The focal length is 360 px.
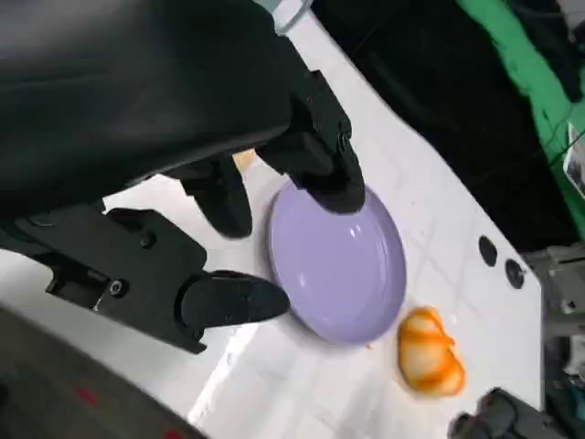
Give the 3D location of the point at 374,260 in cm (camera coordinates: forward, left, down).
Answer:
(43.9, -9.4, 4.8)

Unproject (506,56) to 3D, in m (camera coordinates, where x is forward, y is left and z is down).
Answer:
(0.727, -0.428, -0.338)

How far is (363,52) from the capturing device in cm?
84.4

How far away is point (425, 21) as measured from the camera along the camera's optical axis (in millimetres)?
742

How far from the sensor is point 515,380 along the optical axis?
55.6 cm

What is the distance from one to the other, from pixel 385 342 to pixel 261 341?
0.166m

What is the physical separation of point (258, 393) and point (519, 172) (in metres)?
0.828

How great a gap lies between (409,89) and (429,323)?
24.23 inches

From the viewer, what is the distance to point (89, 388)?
31.07 inches

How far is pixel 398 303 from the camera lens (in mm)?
417

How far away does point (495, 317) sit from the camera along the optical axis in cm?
58.1

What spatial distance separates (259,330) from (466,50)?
0.730m

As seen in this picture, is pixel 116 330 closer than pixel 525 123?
Yes

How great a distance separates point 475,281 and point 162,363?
1.643 feet

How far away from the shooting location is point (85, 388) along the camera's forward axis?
0.786 meters

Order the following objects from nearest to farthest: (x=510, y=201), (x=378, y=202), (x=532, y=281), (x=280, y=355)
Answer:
(x=280, y=355) → (x=378, y=202) → (x=532, y=281) → (x=510, y=201)

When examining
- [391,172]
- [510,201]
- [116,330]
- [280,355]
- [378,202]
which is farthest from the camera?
[510,201]

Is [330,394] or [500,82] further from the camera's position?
[500,82]

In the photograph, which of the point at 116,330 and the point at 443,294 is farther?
the point at 443,294

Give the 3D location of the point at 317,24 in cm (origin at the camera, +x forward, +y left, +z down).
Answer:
(54.5, -3.1, -30.1)

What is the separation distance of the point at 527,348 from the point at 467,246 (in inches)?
8.24

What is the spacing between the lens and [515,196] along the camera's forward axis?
2.917 feet

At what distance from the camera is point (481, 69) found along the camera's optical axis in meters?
0.754
